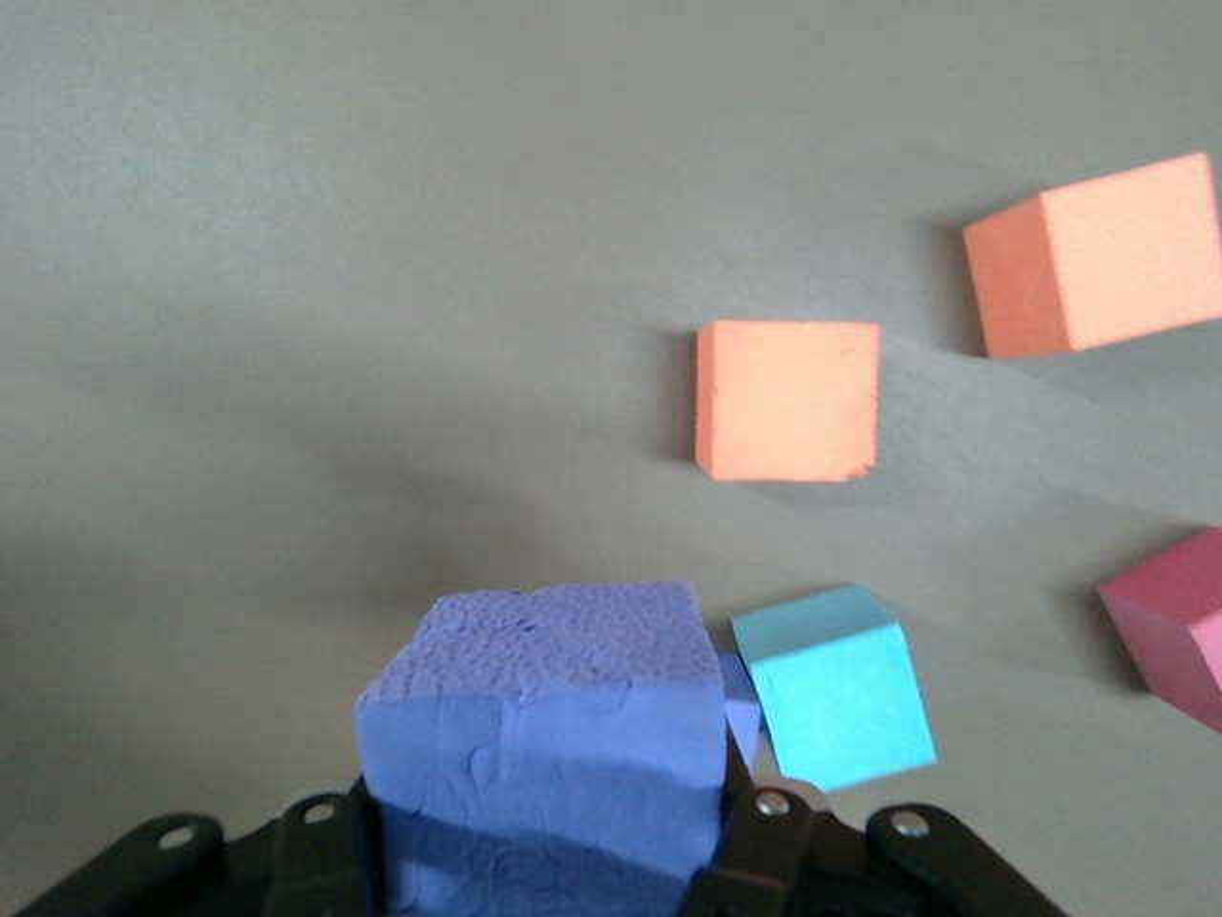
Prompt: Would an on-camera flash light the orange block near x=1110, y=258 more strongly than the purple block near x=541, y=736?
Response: no

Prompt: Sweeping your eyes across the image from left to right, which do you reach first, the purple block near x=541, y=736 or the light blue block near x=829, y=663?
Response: the purple block

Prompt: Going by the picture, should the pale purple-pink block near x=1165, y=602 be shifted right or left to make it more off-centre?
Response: right

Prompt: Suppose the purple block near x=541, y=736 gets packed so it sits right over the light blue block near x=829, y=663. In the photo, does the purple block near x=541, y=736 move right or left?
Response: right

